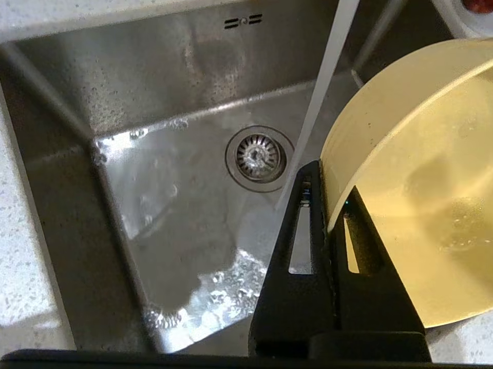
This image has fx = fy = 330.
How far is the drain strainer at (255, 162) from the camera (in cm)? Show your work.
Real size ≈ 11.3 cm
Endpoints: (248, 189), (266, 126)
Apparent size = √((266 - 248)² + (189 - 126)²) = 66 px
Depth = focal length × real size / apparent size = 330 × 11.3 / 66 = 56.5 cm
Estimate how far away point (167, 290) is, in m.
0.47
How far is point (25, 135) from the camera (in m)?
0.30
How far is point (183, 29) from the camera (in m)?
0.38
